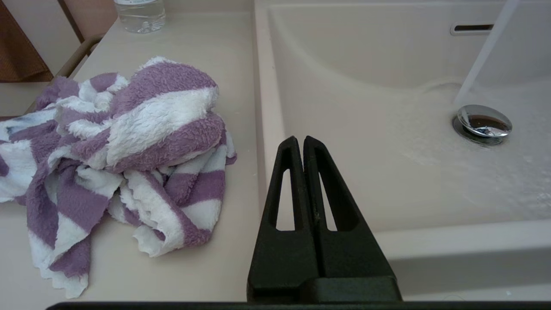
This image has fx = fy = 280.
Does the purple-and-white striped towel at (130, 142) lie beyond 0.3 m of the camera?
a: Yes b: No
b: No
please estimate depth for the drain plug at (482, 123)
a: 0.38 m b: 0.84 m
a: 0.38 m
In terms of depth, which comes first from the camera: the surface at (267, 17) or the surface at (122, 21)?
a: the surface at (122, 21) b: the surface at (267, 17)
b: the surface at (267, 17)
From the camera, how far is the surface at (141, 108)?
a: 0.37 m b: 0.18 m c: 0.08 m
b: 0.18 m
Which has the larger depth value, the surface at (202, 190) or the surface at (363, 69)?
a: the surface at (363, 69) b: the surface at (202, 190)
a: the surface at (363, 69)
